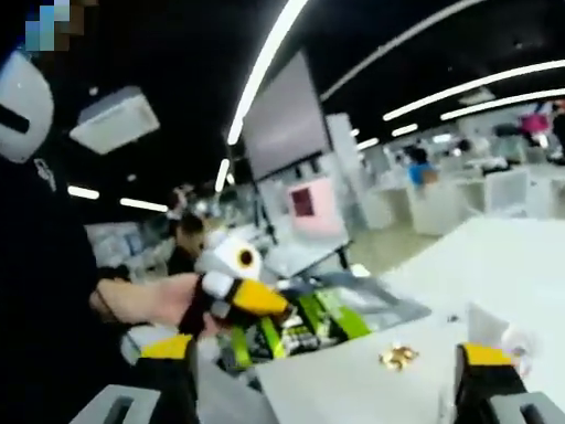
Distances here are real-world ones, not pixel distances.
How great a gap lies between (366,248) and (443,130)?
11.541ft

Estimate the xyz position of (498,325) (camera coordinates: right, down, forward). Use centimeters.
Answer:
(19.9, 10.3, 12.9)

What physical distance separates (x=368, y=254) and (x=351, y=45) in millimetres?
2841

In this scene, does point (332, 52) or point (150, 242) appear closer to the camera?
point (332, 52)

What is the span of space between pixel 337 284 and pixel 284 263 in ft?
2.00

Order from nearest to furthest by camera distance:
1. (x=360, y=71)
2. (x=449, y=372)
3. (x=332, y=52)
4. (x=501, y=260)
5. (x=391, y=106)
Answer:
(x=449, y=372) → (x=501, y=260) → (x=332, y=52) → (x=360, y=71) → (x=391, y=106)

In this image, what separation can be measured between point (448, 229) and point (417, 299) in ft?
7.83

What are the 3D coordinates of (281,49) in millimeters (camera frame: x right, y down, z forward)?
(-99, -1991, 2362)

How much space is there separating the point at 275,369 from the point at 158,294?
0.32 meters

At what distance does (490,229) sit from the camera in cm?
68.8

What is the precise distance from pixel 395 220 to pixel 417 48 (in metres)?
2.84

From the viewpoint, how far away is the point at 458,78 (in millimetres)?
3117

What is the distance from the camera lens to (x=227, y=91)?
2.87m

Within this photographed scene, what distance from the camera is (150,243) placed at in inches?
191.89

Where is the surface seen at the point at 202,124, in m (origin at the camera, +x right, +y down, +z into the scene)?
(-1.346, -1.445, 3.514)

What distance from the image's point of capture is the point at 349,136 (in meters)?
4.57

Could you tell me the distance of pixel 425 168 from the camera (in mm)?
2575

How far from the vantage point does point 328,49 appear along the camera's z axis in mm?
2525

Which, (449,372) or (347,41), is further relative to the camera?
(347,41)

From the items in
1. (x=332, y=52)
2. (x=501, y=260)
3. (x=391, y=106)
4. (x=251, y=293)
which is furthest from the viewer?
(x=391, y=106)

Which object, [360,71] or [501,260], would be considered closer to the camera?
[501,260]

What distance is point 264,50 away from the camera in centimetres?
186.3

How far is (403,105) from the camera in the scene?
439.4 centimetres
